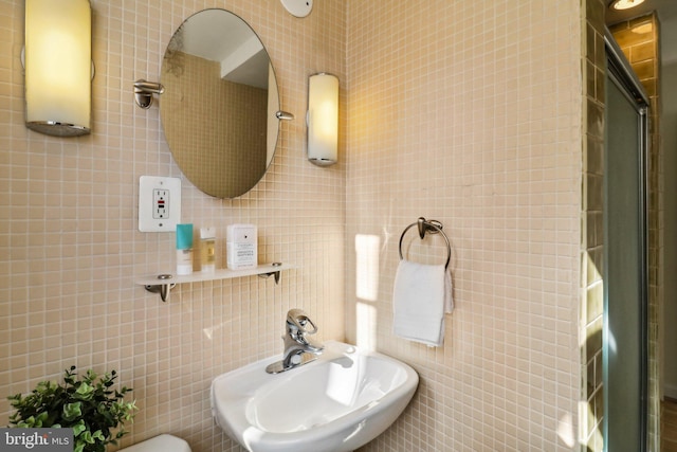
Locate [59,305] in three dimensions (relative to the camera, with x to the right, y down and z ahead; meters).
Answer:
(-0.71, 0.20, 0.92)

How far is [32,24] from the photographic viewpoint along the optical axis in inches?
32.3

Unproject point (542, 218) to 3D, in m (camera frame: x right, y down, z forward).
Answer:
(0.58, -0.02, 1.03)

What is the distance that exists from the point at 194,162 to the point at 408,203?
768 millimetres

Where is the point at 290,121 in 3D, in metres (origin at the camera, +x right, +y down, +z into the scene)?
(-0.19, -0.41, 1.42)

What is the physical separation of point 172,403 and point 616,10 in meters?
2.46

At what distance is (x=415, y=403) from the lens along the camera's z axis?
137 cm

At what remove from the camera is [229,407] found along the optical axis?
107cm

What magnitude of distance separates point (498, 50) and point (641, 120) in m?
1.03

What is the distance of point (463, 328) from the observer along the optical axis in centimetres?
122

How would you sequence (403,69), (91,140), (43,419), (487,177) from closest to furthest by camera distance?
(43,419) < (91,140) < (487,177) < (403,69)

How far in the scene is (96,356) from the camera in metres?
0.98

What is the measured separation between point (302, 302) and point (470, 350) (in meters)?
0.65

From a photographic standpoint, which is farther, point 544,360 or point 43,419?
point 544,360

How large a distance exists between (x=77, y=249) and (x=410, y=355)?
1.14m

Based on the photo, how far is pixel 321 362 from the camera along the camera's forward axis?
134cm

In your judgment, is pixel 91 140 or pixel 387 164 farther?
pixel 387 164

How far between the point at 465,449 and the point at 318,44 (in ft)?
5.30

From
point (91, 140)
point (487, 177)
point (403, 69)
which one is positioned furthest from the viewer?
point (403, 69)

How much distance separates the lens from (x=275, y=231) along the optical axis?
1364 mm

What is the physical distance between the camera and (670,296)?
2.72m

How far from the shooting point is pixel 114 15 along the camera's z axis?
0.99 m

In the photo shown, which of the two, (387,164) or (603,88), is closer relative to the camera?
(603,88)
